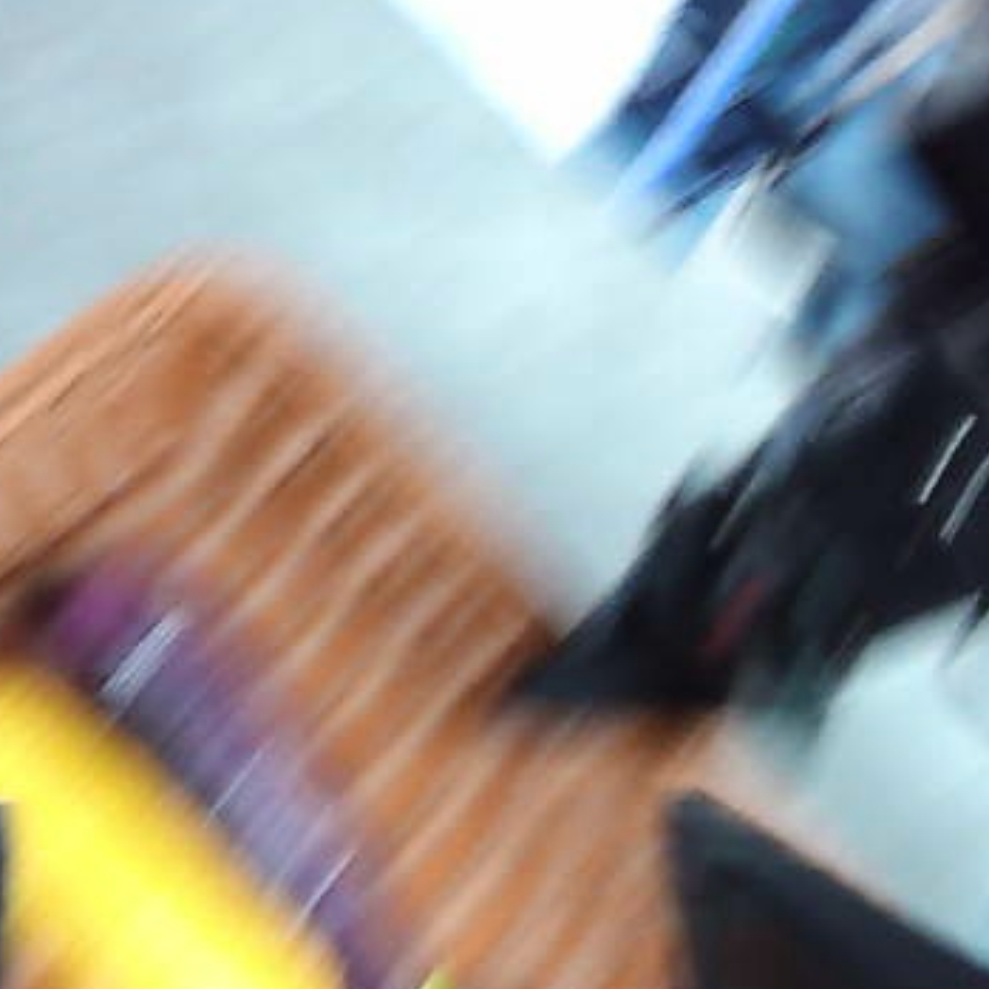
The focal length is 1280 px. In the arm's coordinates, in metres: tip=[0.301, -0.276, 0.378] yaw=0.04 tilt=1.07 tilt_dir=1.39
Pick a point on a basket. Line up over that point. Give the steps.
Basket: at (267, 494)
Going straight down, the gripper lands: below the image
Gap right in the image ≈ 0.063 m
Gap up in the image ≈ 0.277 m
Image right, in the arm's axes = (cos(yaw), sin(yaw)) = (cos(0.04), sin(0.04)) = (0.999, 0.040)
Image up, in the arm's axes = (-sin(yaw), cos(yaw)) = (-0.040, 0.999)
Move = gap right × image right + gap up × image up = 0.063 × (0.999, 0.040) + 0.277 × (-0.040, 0.999) = (0.052, 0.279) m
New position = tip + move = (0.301, -0.276) + (0.052, 0.279) = (0.353, 0.003) m
Length of the move = √(0.052² + 0.279²) = 0.284 m
Lined up already (within 0.02 m)? 0.284 ≥ 0.02, so no
